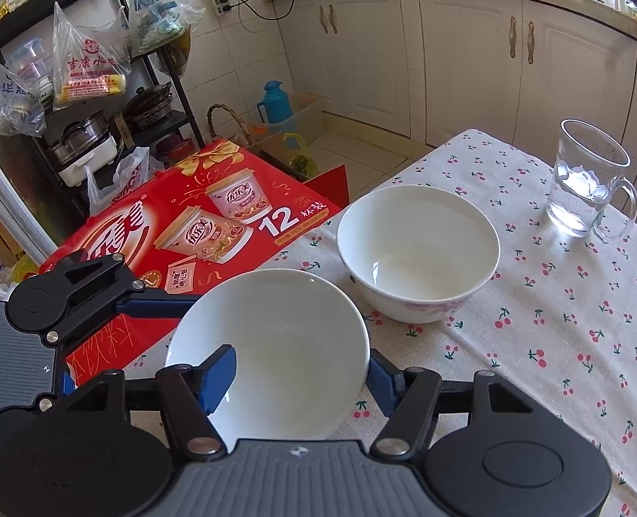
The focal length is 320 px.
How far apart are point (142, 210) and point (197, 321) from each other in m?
0.36

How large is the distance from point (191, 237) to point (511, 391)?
0.37m

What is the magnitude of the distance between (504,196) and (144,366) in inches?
15.04

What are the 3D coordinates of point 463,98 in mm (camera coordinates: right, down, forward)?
(522, -578, 959)

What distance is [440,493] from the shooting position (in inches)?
1.62

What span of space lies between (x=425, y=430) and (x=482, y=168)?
0.35 metres

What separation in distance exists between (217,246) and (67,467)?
12.68 inches

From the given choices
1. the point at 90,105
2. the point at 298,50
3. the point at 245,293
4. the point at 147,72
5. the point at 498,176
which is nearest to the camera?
the point at 245,293

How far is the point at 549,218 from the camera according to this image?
0.886ft

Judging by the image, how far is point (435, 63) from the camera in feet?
3.11

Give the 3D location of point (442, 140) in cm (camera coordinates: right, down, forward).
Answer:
(50.1, -47.7, 115.9)

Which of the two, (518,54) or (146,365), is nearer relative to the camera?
(146,365)

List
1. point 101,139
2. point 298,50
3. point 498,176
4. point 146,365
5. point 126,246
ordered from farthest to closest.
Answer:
1. point 298,50
2. point 101,139
3. point 126,246
4. point 498,176
5. point 146,365

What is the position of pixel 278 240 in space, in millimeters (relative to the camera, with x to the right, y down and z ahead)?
(-42, -19, 336)

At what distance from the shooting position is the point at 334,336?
0.15m

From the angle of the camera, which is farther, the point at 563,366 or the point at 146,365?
the point at 146,365

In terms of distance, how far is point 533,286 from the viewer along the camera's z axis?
0.22 meters

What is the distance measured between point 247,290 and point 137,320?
0.20m

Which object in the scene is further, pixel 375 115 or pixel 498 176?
pixel 375 115

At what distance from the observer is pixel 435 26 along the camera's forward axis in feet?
2.74

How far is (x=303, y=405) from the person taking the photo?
0.14 meters

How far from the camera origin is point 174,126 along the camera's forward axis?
42.01 inches

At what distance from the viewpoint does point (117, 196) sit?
85.5 centimetres
